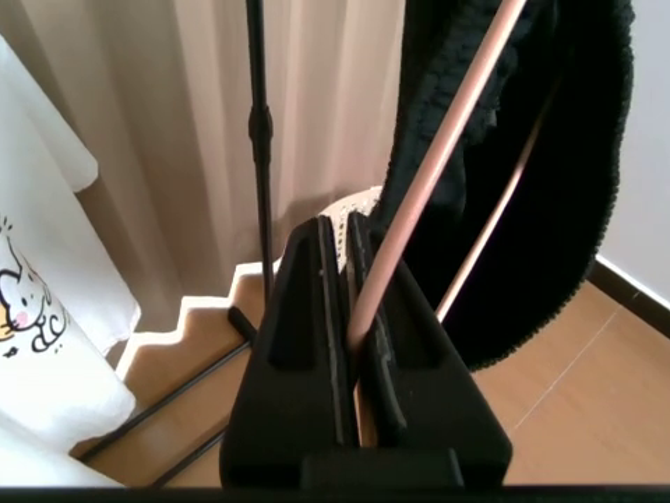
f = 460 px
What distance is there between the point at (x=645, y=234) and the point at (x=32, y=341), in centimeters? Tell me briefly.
Somewhere around 147.6 cm.
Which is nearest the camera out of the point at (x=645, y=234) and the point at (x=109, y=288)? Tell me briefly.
It's the point at (x=109, y=288).
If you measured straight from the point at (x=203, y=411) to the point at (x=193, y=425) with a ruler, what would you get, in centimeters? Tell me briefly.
Straight line: 4.3 cm.
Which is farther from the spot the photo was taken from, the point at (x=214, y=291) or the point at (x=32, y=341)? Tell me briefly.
My answer is the point at (x=214, y=291).
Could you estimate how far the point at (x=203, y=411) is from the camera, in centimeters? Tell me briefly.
Approximately 118.0 cm.
